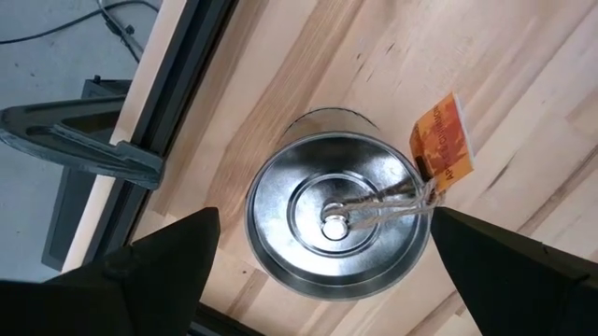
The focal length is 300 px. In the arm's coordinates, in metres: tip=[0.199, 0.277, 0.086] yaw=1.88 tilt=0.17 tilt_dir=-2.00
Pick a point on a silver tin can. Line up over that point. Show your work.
Silver tin can: at (333, 164)
Where the gripper would land: (330, 214)
Gap right in the image ≈ 0.001 m
Gap up in the image ≈ 0.020 m
Image right, in the arm's axes = (cos(yaw), sin(yaw)) = (cos(1.88), sin(1.88)) = (-0.304, 0.953)
Image up, in the arm's axes = (-sin(yaw), cos(yaw)) = (-0.953, -0.304)
Move = gap right × image right + gap up × image up = 0.001 × (-0.304, 0.953) + 0.020 × (-0.953, -0.304) = (-0.019, -0.005) m
Goal = tip + move = (0.199, 0.277) + (-0.019, -0.005) = (0.180, 0.272) m
Distance to move = √((-0.019)² + (-0.005)²) = 0.01965 m
Lined up before the move (within 0.02 m)? 0.01965 < 0.02, so yes
